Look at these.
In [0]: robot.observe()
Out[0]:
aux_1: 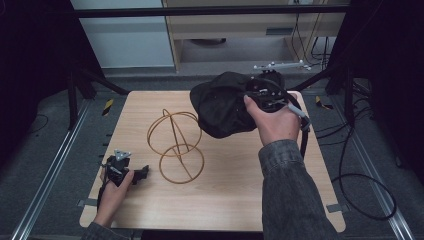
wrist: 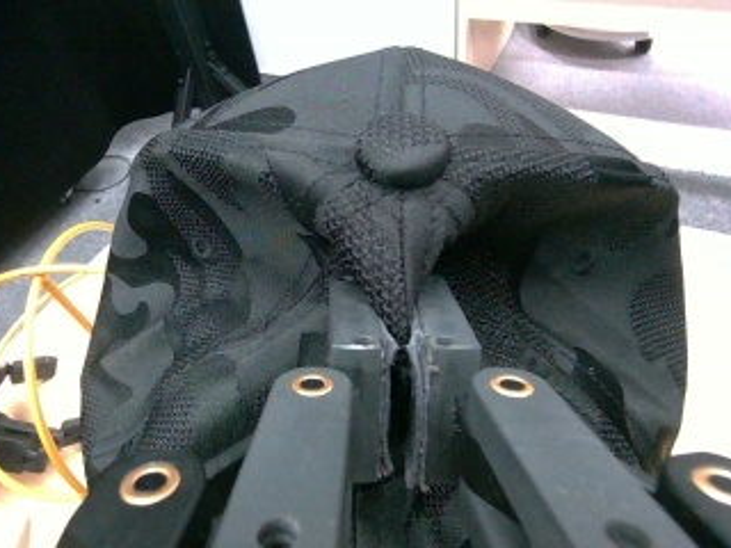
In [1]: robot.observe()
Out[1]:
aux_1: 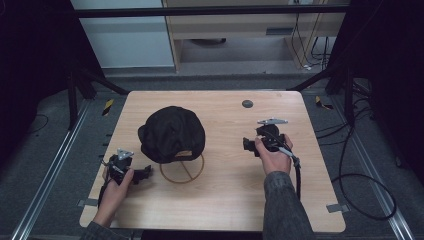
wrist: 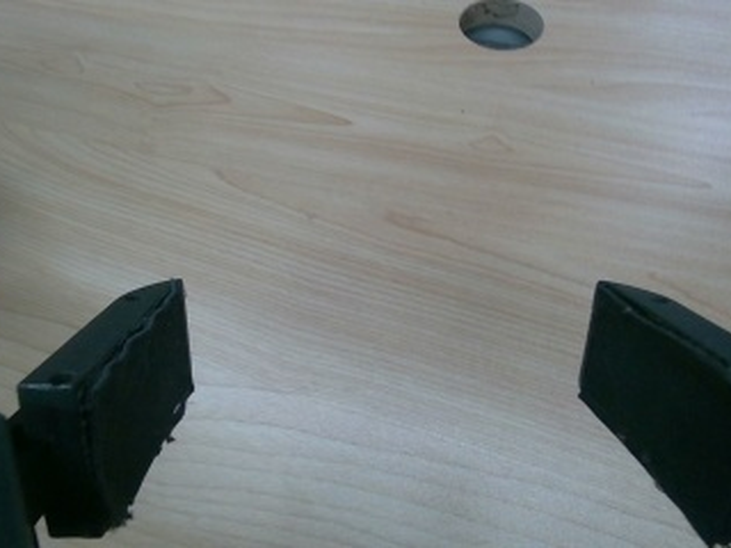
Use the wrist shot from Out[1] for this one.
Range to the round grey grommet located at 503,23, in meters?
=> 0.31
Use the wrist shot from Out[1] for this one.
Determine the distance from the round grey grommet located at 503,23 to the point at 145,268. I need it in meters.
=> 0.25
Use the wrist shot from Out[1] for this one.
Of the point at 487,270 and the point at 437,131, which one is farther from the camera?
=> point at 437,131
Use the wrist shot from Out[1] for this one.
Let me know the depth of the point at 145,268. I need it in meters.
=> 0.23
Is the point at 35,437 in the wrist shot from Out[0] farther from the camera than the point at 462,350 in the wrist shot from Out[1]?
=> yes
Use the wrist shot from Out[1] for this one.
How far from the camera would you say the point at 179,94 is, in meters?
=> 0.28
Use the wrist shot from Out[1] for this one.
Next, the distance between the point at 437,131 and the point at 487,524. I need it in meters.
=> 0.19
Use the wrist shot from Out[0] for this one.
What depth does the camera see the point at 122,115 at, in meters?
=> 1.64
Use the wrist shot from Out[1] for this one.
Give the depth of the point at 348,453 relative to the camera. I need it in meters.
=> 0.19
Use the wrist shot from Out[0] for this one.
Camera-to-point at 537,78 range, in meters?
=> 1.69
